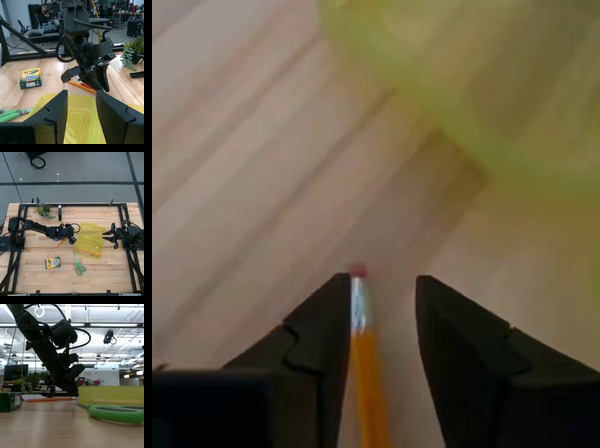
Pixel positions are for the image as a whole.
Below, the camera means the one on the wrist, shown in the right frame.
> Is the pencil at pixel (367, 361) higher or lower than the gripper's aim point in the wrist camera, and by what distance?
down 1.0 in
